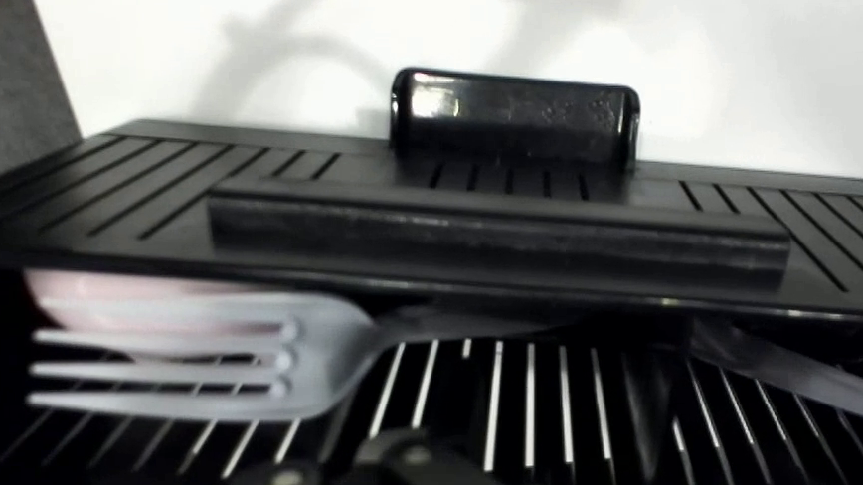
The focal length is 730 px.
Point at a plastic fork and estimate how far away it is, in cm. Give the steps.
Pixel: (315, 342)
Endpoints: (298, 293), (298, 419)
Size in pixels = 419 - 293 = 126 px
Real size: about 2.5 cm
Distance from the camera = focal length * real size / size in pixels = 730 * 2.5 / 126 = 14.5 cm
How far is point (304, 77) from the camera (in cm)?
22.5
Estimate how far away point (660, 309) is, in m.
0.139
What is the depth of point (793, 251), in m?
0.168
